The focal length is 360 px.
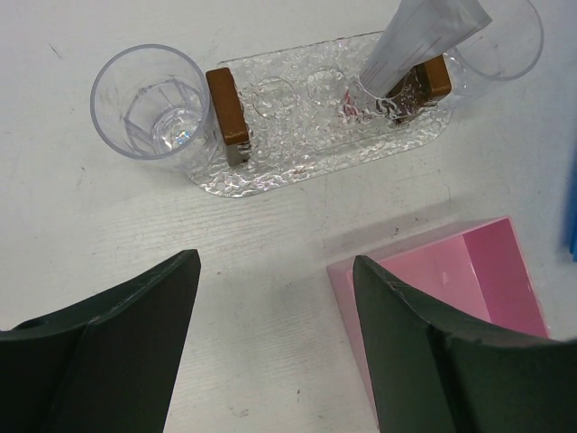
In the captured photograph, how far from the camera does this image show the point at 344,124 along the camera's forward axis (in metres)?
0.352

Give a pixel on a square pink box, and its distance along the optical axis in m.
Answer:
[460, 280], 0.355 m

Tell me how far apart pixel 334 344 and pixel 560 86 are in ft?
1.237

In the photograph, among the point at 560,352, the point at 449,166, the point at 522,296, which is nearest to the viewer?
the point at 560,352

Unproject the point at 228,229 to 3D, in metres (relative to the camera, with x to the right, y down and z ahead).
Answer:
(-0.055, 0.009, 0.337)

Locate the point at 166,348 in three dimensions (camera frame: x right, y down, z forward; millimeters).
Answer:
(-39, 41, 113)

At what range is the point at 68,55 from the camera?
13.08 inches

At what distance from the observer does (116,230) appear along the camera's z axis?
0.325m

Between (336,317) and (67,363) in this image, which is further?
(336,317)

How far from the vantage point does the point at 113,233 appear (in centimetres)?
32.5

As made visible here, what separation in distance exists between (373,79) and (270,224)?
15.6 centimetres

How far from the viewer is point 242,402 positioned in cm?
32.6

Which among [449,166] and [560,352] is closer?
[560,352]

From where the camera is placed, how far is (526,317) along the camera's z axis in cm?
30.5

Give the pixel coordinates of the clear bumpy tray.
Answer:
[297,153]

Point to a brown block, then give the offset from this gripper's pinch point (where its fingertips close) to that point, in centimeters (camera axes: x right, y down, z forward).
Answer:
(435,76), offset (12.5, -13.3, 13.4)

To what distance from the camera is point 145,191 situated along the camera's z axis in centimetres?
33.1

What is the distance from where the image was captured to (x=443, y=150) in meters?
0.369

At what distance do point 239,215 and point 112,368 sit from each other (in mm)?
263

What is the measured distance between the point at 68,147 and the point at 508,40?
411 mm
